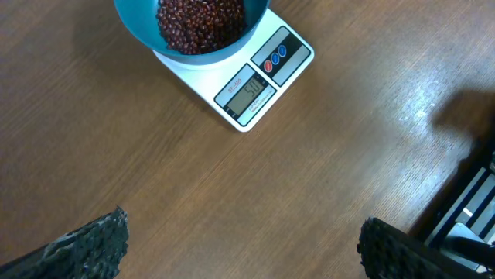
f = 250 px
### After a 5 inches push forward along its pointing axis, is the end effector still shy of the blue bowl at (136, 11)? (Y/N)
Y

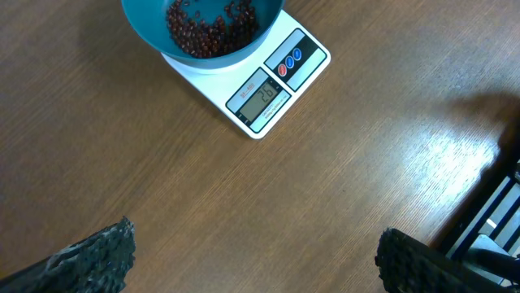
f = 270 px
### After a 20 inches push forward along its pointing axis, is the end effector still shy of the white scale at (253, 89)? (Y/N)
N

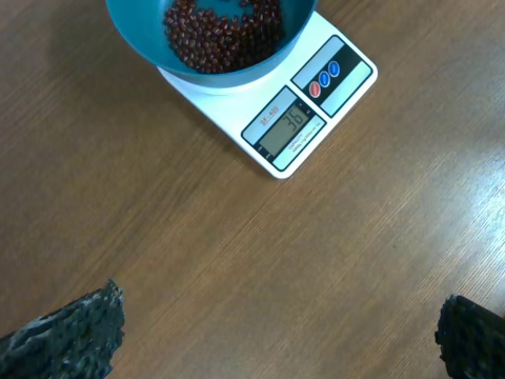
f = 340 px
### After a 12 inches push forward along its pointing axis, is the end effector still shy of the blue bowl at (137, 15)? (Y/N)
N

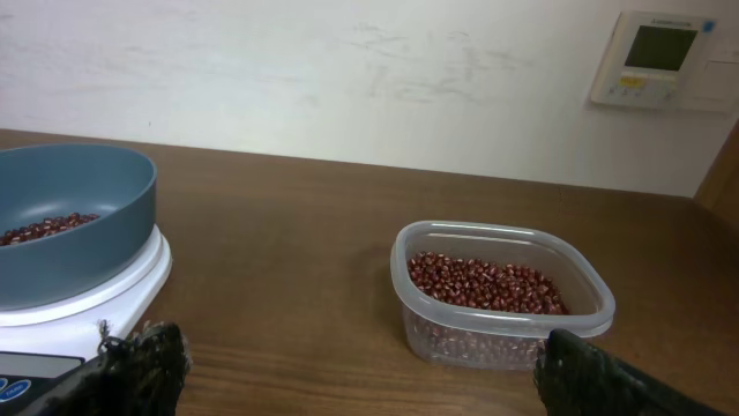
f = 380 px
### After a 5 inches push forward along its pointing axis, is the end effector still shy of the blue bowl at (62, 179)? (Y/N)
Y

